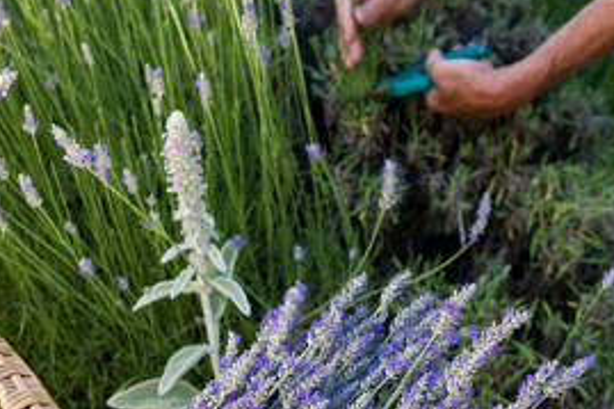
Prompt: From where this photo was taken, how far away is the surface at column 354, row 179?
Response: 185.6 centimetres, roughly.

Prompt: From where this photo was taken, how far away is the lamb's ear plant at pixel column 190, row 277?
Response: 154.4 centimetres, roughly.

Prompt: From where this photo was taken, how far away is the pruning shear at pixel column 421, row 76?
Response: 181.4 centimetres, roughly.

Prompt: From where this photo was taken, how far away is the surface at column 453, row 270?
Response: 188.2 centimetres, roughly.

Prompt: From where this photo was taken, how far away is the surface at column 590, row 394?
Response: 184.3 centimetres, roughly.

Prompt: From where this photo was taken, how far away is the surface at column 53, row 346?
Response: 169.2 centimetres, roughly.

